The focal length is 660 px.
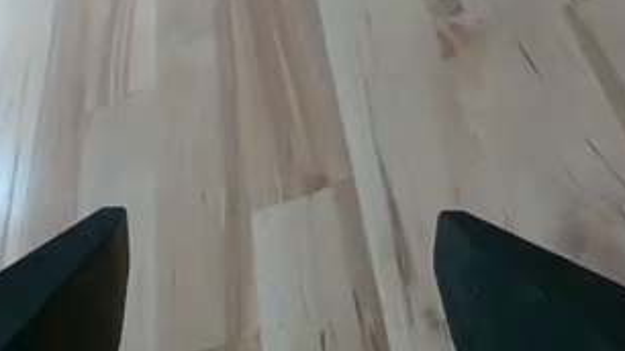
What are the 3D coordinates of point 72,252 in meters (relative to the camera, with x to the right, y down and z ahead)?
(-0.032, 0.010, 0.086)

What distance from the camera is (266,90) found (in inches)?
11.33

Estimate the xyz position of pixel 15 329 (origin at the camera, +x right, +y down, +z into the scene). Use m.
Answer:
(-0.030, 0.016, 0.065)

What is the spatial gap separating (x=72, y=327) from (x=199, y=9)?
0.921 feet

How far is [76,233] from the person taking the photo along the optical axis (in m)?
0.094

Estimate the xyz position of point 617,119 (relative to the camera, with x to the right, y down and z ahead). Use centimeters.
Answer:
(9.6, -1.8, 22.3)

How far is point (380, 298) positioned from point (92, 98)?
191 millimetres

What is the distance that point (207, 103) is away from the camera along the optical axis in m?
0.299

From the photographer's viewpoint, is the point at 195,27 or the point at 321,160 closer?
the point at 321,160

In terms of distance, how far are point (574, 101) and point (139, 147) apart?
183mm

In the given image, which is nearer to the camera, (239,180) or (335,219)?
(335,219)

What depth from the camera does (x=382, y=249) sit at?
0.232 metres

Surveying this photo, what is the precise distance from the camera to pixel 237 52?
1.004 ft

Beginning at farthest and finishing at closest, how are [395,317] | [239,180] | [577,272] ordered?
[239,180]
[395,317]
[577,272]

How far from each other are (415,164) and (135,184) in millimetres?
126

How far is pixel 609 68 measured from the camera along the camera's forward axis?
0.232m

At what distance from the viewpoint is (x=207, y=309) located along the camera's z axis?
0.248 meters

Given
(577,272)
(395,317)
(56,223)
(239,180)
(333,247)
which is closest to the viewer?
(577,272)

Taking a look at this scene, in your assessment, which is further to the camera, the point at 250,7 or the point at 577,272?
the point at 250,7

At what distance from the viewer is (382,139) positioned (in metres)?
0.253

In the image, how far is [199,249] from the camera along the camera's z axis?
26.2cm

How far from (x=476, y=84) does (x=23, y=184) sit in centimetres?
22.3

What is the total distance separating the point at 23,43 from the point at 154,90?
128 mm
